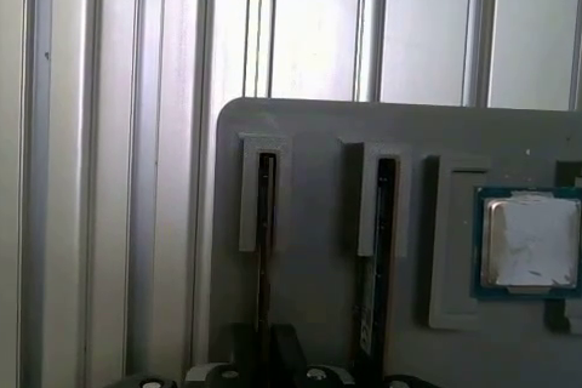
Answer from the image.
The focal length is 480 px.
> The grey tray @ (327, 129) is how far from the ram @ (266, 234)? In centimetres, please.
4 cm
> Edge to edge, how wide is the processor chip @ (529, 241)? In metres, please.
0.03 m
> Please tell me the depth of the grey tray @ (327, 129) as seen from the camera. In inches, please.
6 in
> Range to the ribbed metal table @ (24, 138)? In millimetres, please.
172 mm
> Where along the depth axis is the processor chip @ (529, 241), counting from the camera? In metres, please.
0.16 m
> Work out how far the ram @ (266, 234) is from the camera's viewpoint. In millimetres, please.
160 mm
